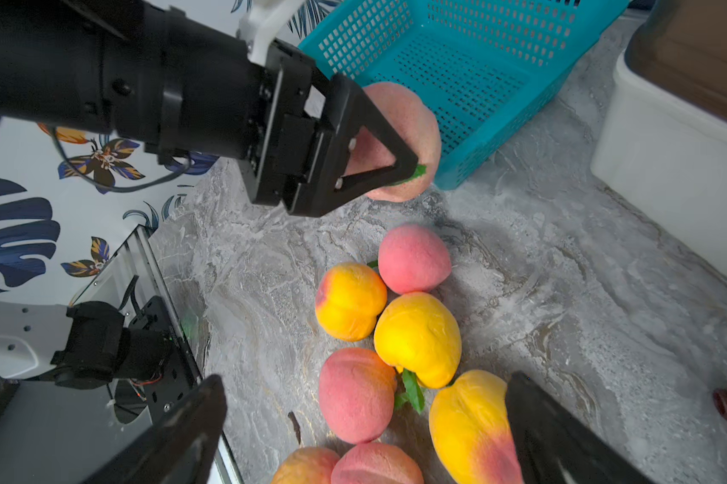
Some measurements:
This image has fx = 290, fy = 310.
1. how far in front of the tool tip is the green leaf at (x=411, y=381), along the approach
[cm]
10.7
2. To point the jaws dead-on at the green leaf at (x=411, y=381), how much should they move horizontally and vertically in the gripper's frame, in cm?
right 3.6 and down 13.7
